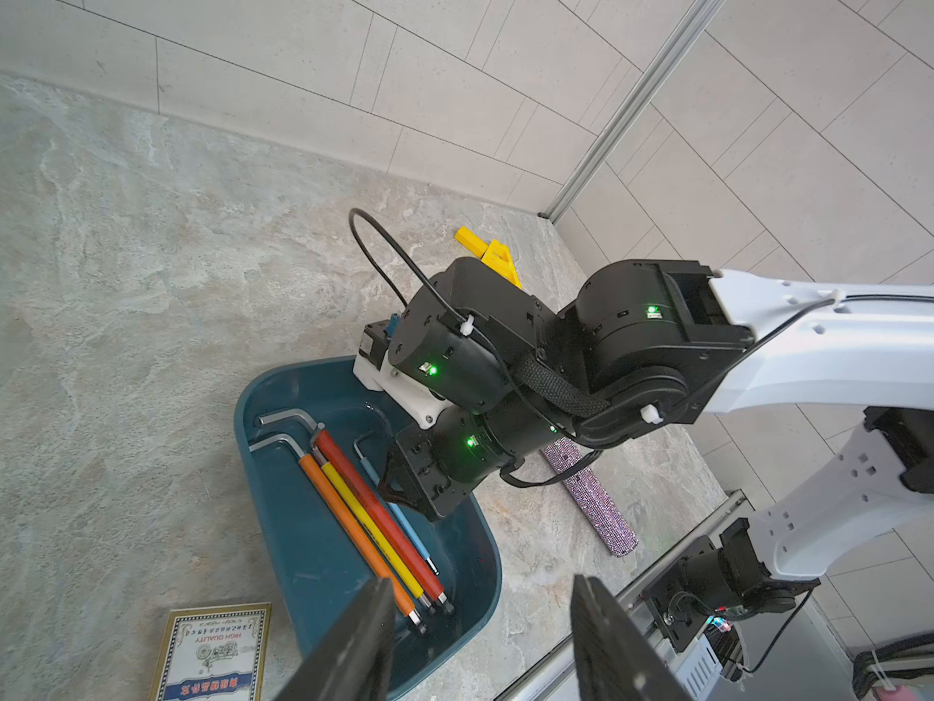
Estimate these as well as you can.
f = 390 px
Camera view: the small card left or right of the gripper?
Left
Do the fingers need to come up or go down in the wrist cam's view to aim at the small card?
Down
